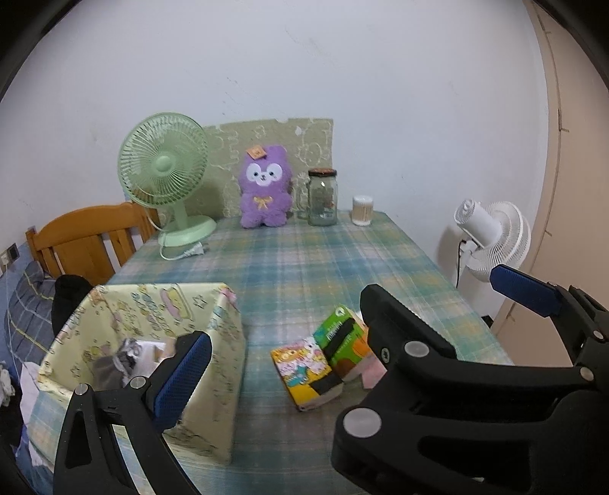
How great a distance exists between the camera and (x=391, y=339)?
0.072 meters

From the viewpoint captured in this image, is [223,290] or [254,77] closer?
[223,290]

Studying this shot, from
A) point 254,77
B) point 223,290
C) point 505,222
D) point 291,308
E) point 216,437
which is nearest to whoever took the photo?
point 216,437

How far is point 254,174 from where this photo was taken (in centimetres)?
54.7

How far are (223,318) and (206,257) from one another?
31.5cm

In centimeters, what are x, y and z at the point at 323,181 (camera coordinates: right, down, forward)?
(3.9, -20.3, 53.5)

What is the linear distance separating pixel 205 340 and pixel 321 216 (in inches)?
20.11

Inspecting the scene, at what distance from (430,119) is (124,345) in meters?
0.910

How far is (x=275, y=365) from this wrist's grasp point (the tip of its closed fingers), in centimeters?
12.9

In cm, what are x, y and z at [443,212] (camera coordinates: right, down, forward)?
(49.3, -19.5, 72.5)

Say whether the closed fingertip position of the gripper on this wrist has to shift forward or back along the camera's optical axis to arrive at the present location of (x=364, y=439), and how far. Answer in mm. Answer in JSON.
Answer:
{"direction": "back", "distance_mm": 93}

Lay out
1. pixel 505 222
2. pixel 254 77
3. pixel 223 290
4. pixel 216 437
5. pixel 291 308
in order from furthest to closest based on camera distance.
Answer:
1. pixel 505 222
2. pixel 254 77
3. pixel 291 308
4. pixel 223 290
5. pixel 216 437

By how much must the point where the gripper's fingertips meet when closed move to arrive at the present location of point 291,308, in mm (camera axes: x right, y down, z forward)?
(-22, 25, 203)

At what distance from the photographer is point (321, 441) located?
0.172 m

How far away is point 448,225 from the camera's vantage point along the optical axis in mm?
755

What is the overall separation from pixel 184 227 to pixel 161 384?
0.580 meters

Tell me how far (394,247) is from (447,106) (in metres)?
0.548

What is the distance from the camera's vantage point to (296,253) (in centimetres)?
47.3

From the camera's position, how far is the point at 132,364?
19.3 centimetres

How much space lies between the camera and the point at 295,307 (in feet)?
1.105

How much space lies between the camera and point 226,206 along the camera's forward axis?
0.657 metres

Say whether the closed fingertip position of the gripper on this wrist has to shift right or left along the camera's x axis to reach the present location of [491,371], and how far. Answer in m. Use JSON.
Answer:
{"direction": "right", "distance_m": 0.053}

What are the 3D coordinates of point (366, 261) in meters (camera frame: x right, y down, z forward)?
(0.114, -0.010, 0.441)

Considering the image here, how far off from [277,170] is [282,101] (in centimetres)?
20.6

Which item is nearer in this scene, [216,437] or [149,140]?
[216,437]

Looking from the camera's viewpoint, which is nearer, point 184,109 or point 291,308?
point 291,308

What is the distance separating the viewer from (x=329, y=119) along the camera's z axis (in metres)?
0.553
